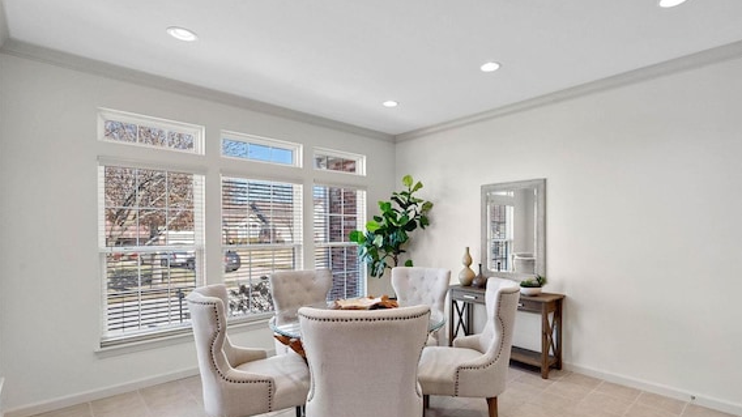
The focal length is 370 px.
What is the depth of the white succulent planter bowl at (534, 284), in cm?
376.6
